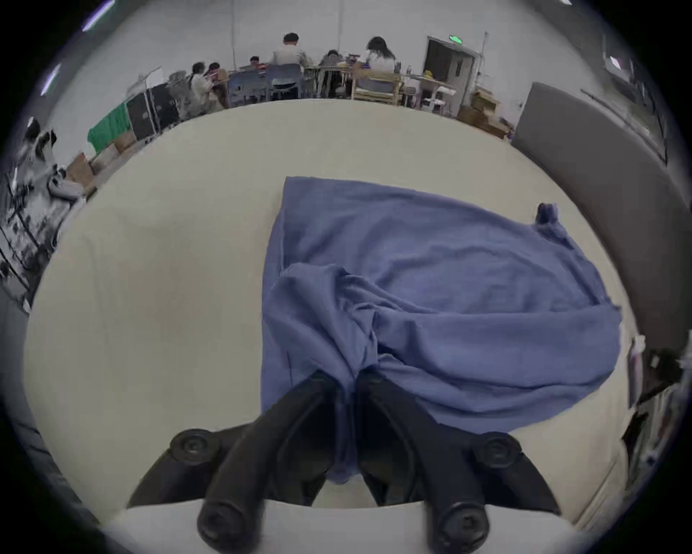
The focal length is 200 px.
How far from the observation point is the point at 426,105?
2.44 meters

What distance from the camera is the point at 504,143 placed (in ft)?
2.49

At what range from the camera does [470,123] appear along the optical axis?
3616 mm

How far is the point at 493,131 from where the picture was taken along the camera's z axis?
10.358 ft

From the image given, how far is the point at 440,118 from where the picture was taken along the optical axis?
74.5cm
